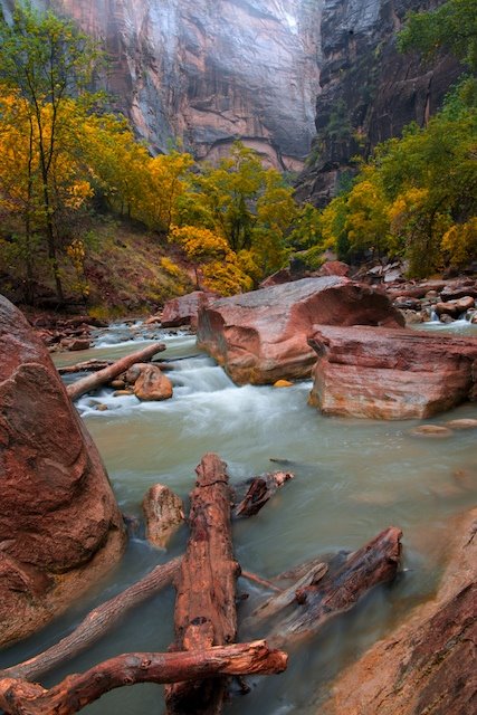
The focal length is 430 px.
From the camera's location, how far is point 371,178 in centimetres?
3719

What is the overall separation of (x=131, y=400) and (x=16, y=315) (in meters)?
3.93

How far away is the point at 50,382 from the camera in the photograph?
2672 mm

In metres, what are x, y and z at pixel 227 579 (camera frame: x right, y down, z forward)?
(-0.06, 1.14, 2.21)

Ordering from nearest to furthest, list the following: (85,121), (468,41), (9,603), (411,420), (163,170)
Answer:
1. (9,603)
2. (411,420)
3. (468,41)
4. (85,121)
5. (163,170)

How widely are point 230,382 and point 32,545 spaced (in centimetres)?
532

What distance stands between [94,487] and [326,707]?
1830mm

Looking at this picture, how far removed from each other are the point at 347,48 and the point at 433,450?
77.6 m

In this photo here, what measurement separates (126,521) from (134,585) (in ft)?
2.90

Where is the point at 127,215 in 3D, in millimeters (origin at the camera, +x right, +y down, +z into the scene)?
(-7295, -9395, 28406)

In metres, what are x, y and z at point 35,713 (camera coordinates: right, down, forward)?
(-0.68, 1.19, 1.45)

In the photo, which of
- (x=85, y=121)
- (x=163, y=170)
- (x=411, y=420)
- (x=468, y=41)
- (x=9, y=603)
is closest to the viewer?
(x=9, y=603)

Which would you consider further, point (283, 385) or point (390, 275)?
point (390, 275)

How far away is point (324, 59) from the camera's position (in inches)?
2707

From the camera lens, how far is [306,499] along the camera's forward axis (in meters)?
3.46

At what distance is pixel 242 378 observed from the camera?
7.31 meters

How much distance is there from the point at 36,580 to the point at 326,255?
1889 inches

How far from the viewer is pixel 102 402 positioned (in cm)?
682

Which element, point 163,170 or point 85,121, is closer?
point 85,121

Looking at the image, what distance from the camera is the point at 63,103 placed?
16.0 metres

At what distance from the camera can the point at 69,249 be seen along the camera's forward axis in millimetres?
17234

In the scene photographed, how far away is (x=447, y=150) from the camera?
1398cm

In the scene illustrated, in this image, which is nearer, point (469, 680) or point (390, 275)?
point (469, 680)
